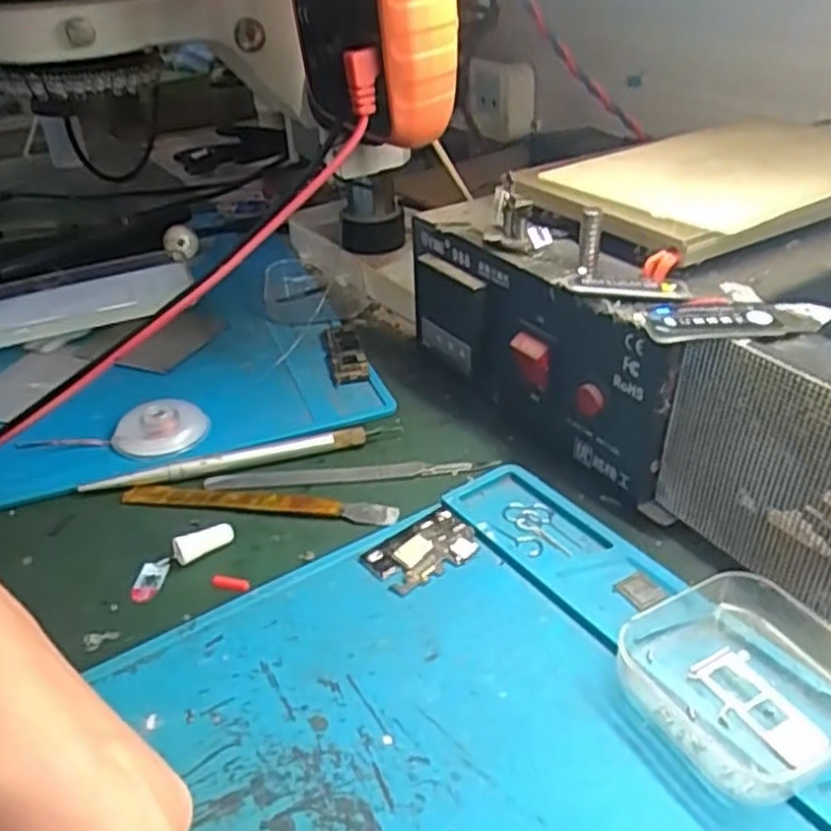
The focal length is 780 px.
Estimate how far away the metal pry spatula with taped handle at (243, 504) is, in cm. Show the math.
Endpoints: (125, 492), (399, 515)
Physical span ≈ 11.8 cm
Span in pixels = √((399 - 125)² + (515 - 492)²) = 275 px
Depth = focal length × physical span / span in pixels = 780 × 11.8 / 275 = 33.5 cm
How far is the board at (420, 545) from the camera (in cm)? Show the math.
Endpoints: (380, 579), (469, 525)
Physical span ≈ 4.1 cm
Span in pixels = √((469 - 380)² + (579 - 525)²) = 104 px
Depth = focal length × physical span / span in pixels = 780 × 4.1 / 104 = 30.7 cm
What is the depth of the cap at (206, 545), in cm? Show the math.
Endpoints: (172, 554), (234, 535)
Physical span ≈ 2.6 cm
Span in pixels = √((234 - 172)² + (554 - 535)²) = 65 px
Depth = focal length × physical span / span in pixels = 780 × 2.6 / 65 = 31.2 cm
